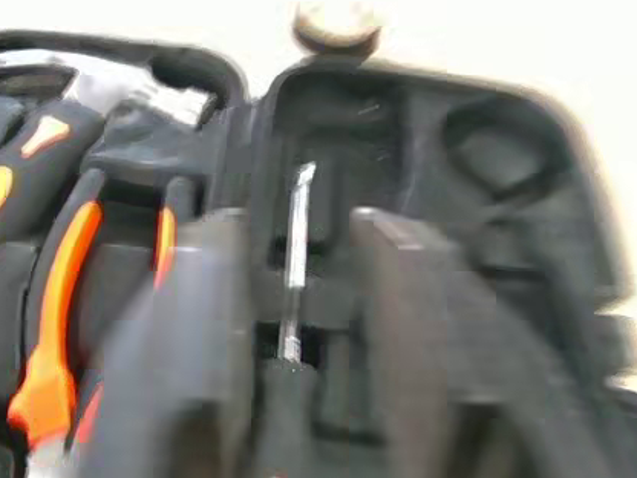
Input: Which is nearer to the camera, would you say: the spot at pixel [431, 150] or the spot at pixel [311, 37]?
Output: Closer: the spot at pixel [431, 150]
Input: From where the camera stands, is the spot at pixel [515, 175] or the spot at pixel [357, 16] closer?
Output: The spot at pixel [515, 175] is nearer.
Input: Tell me if the spot at pixel [308, 449] is farther away than the spot at pixel [423, 140]. (yes/no)
Output: No.
Input: Is the spot at pixel [556, 146] more than 50 cm from where the picture was taken? (yes/no)
Output: No.
